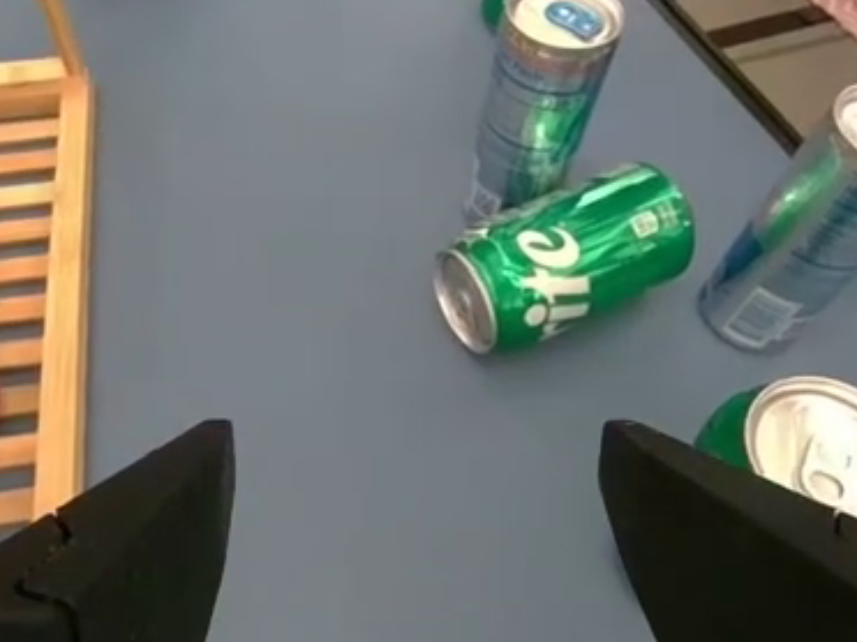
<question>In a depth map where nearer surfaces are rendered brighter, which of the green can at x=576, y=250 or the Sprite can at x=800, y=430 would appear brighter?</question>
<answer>the Sprite can</answer>
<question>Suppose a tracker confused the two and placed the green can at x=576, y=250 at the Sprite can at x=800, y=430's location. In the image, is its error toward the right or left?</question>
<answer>right</answer>
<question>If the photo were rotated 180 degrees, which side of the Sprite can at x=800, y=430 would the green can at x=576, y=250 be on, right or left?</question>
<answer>right</answer>
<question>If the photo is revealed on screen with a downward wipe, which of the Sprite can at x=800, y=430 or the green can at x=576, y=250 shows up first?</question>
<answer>the green can</answer>
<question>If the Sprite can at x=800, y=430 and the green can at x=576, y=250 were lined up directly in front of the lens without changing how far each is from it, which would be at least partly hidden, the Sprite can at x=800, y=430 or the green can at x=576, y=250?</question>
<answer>the green can</answer>
